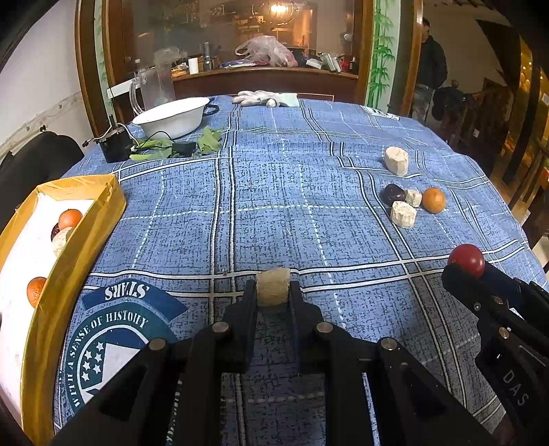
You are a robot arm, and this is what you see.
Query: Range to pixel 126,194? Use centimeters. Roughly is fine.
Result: 22 centimeters.
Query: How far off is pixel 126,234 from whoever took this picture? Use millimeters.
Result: 170 millimeters.
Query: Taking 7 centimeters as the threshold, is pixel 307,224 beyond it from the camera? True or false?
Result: True.
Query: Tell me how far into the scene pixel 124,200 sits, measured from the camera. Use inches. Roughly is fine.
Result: 8 inches.
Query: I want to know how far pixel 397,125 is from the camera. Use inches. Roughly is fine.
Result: 16 inches.
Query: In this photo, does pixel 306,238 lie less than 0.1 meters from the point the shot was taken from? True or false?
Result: False.
